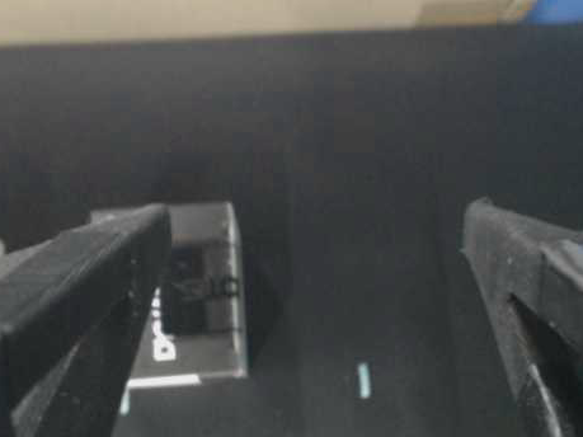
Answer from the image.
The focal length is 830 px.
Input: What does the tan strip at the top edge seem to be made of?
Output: Cardboard, by the look of it.
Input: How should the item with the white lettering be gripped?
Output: Gently, by its opposite sides.
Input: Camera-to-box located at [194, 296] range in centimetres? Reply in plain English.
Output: It's 28.3 centimeters away.
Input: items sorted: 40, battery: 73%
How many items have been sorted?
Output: 40 items have been sorted.
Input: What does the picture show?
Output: A blurry view of a dark surface with a small grey and black box on the left, two dark gripper fingers at the sides, and tan and blue things along the top edge.
